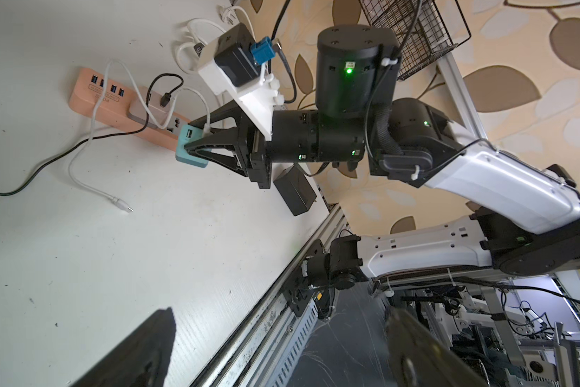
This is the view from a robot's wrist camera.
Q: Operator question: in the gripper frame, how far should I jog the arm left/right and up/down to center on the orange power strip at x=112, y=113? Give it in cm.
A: To center the orange power strip at x=112, y=113 on the tool axis, the gripper moves 22.7 centimetres to the left and 2.9 centimetres up.
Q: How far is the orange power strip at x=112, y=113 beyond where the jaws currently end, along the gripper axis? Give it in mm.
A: Around 263 millimetres to go.
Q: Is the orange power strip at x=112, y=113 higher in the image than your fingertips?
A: Yes.
